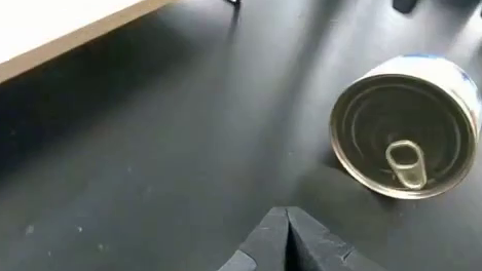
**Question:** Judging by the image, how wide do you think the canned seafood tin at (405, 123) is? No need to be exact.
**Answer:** about 3in

